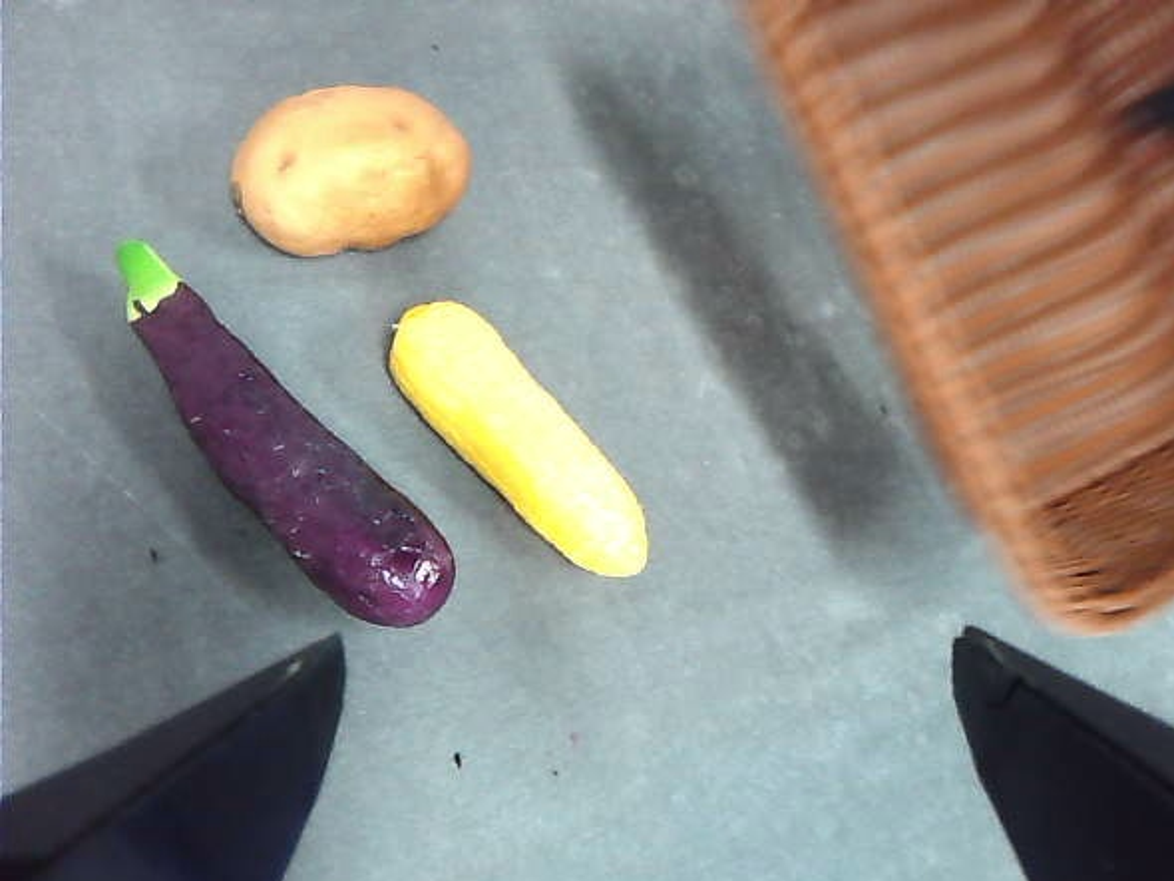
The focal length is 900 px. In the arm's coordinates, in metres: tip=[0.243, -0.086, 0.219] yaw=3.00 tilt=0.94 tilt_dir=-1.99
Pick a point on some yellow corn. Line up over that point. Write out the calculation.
Yellow corn: at (520, 440)
Where the gripper would land: (436, 860)
Gap right in the image ≈ 0.008 m
Gap up in the image ≈ 0.141 m
Image right, in the arm's axes = (cos(yaw), sin(yaw)) = (cos(3.00), sin(3.00)) = (-0.990, 0.141)
Image up, in the arm's axes = (-sin(yaw), cos(yaw)) = (-0.141, -0.990)
Move = gap right * image right + gap up * image up = 0.008 * (-0.990, 0.141) + 0.141 * (-0.141, -0.990) = (-0.028, -0.138) m
Goal = tip + move = (0.243, -0.086) + (-0.028, -0.138) = (0.215, -0.224) m
Distance to move = sqrt((-0.028)^2 + (-0.138)^2) = 0.141 m
Lined up already (within 0.02 m)? 0.141 >= 0.02, so no
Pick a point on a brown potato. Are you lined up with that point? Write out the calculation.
Brown potato: at (353, 168)
Where the gripper would land: (436, 860)
Gap right in the image ≈ -0.069 m
Gap up in the image ≈ 0.238 m
Image right, in the arm's axes = (cos(yaw), sin(yaw)) = (cos(3.00), sin(3.00)) = (-0.990, 0.141)
Image up, in the arm's axes = (-sin(yaw), cos(yaw)) = (-0.141, -0.990)
Move = gap right * image right + gap up * image up = -0.069 * (-0.990, 0.141) + 0.238 * (-0.141, -0.990) = (0.035, -0.245) m
Goal = tip + move = (0.243, -0.086) + (0.035, -0.245) = (0.278, -0.331) m
Distance to move = sqrt(0.035^2 + (-0.245)^2) = 0.247 m
Lined up (within 0.02 m)? 0.247 >= 0.02, so no
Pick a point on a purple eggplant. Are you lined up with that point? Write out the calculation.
Purple eggplant: at (289, 458)
Where the gripper would land: (436, 860)
Gap right in the image ≈ -0.069 m
Gap up in the image ≈ 0.117 m
Image right, in the arm's axes = (cos(yaw), sin(yaw)) = (cos(3.00), sin(3.00)) = (-0.990, 0.141)
Image up, in the arm's axes = (-sin(yaw), cos(yaw)) = (-0.141, -0.990)
Move = gap right * image right + gap up * image up = -0.069 * (-0.990, 0.141) + 0.117 * (-0.141, -0.990) = (0.052, -0.126) m
Goal = tip + move = (0.243, -0.086) + (0.052, -0.126) = (0.295, -0.212) m
Distance to move = sqrt(0.052^2 + (-0.126)^2) = 0.136 m
Lined up (within 0.02 m)? 0.136 >= 0.02, so no
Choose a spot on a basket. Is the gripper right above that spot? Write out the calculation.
Basket: at (1035, 279)
Where the gripper would land: (436, 860)
Gap right in the image ≈ 0.209 m
Gap up in the image ≈ 0.224 m
Image right, in the arm's axes = (cos(yaw), sin(yaw)) = (cos(3.00), sin(3.00)) = (-0.990, 0.141)
Image up, in the arm's axes = (-sin(yaw), cos(yaw)) = (-0.141, -0.990)
Move = gap right * image right + gap up * image up = 0.209 * (-0.990, 0.141) + 0.224 * (-0.141, -0.990) = (-0.238, -0.192) m
Goal = tip + move = (0.243, -0.086) + (-0.238, -0.192) = (0.005, -0.278) m
Distance to move = sqrt((-0.238)^2 + (-0.192)^2) = 0.306 m
Lined up (within 0.02 m)? 0.306 >= 0.02, so no
